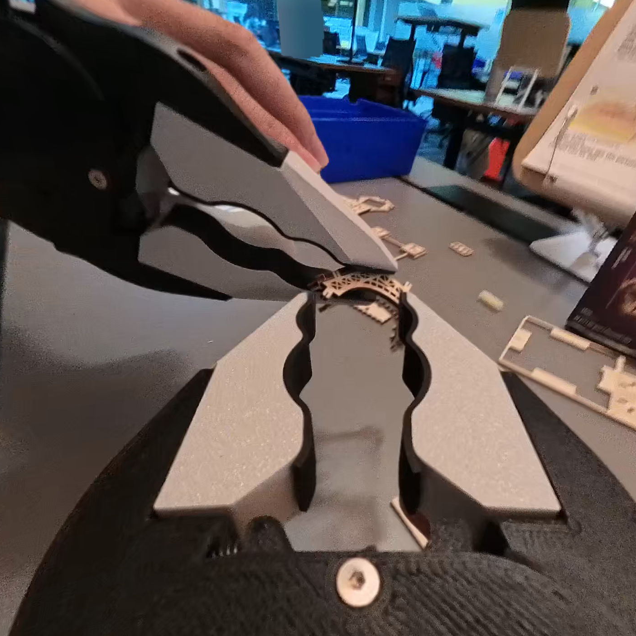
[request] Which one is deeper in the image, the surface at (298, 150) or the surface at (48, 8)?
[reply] The surface at (298, 150).
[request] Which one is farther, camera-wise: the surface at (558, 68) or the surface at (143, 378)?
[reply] The surface at (558, 68).
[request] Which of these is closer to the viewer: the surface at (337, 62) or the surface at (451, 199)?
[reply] The surface at (451, 199).
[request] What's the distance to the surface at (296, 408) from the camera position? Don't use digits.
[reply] Eighty-two millimetres.
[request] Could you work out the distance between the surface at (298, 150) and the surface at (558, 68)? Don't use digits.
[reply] Two thousand forty millimetres.
